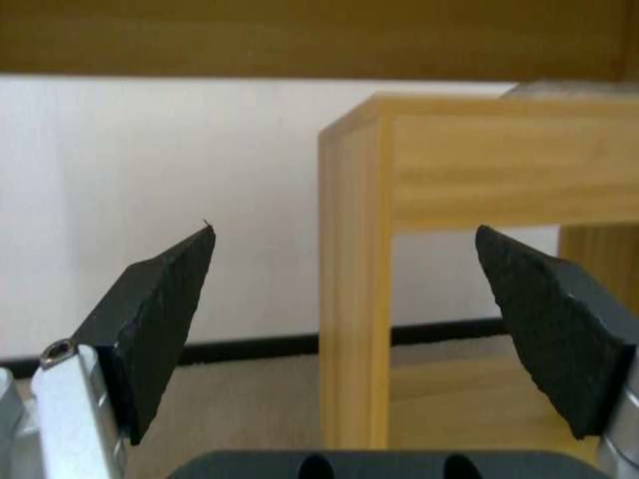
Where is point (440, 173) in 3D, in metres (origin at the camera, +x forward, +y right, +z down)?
(0.243, 0.090, -0.037)

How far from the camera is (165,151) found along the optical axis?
80.4 centimetres

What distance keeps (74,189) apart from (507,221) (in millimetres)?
924

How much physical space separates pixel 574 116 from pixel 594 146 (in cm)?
2.5

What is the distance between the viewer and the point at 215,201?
0.835 metres

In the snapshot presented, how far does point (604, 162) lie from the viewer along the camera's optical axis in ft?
0.846

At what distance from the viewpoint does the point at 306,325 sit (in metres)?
0.914

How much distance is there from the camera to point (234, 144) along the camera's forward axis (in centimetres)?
82.4

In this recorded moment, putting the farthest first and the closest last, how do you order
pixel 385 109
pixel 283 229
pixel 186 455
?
pixel 283 229 > pixel 186 455 > pixel 385 109

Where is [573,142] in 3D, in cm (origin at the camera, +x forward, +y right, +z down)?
(25.3, 20.0, -5.7)

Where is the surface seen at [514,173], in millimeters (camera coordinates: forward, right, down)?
(249, 151, -38)

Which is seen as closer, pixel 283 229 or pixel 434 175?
pixel 434 175

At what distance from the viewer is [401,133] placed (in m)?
0.236

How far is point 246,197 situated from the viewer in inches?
33.28

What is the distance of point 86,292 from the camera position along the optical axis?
2.694ft

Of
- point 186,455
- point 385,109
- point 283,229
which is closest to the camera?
point 385,109

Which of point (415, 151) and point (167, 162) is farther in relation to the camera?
point (167, 162)

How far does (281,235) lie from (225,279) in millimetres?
174

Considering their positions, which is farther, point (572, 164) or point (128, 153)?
point (128, 153)

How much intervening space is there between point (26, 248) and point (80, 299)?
5.90 inches

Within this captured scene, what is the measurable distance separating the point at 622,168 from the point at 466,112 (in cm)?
14.1

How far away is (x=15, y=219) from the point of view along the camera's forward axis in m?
0.777

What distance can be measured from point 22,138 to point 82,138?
13.0 cm
